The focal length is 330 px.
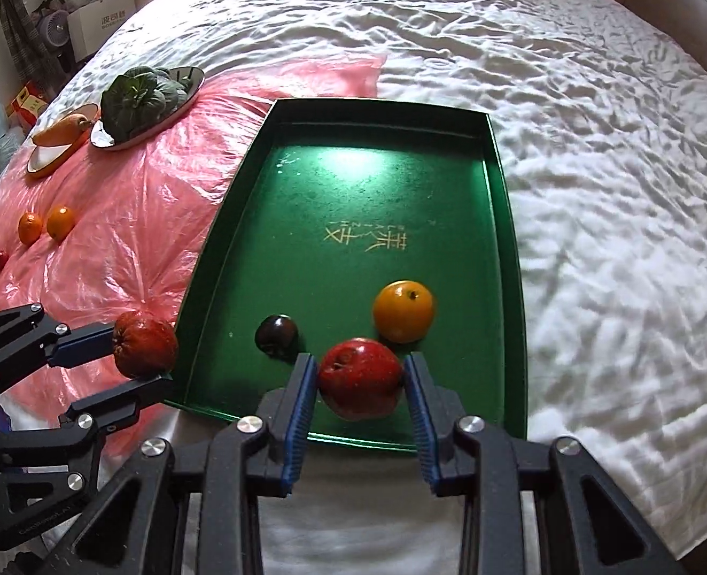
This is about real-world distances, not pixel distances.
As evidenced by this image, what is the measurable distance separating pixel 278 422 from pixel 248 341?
0.474 feet

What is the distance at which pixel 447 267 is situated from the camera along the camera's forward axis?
0.775 ft

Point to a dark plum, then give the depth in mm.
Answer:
(277, 335), 198 mm

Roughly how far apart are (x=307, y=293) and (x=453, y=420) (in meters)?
0.165

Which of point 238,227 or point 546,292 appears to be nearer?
point 546,292

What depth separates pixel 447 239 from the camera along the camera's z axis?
247 millimetres

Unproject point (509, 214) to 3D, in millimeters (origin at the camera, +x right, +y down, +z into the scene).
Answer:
(114, -53, 218)

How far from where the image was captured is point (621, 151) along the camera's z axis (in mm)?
297

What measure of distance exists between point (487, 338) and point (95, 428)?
0.753 ft

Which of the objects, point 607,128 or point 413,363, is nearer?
point 413,363

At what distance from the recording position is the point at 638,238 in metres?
0.234

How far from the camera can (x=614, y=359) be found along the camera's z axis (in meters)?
0.179

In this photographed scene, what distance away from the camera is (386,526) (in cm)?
15.6

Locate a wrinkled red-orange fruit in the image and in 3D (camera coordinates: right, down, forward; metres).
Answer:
(145, 345), at (-0.091, 0.026, 0.122)

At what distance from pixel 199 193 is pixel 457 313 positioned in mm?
237

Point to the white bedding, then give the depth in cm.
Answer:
(608, 186), 26.9 cm

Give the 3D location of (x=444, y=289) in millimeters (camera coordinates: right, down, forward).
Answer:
(65, 1, 229)

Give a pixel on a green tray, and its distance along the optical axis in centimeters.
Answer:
(370, 142), 30.1 centimeters

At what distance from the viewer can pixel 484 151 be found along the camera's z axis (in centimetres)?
28.3

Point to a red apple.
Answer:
(360, 377)

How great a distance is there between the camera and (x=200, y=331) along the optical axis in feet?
0.717

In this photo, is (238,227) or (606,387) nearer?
(606,387)

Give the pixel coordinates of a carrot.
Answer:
(63,132)
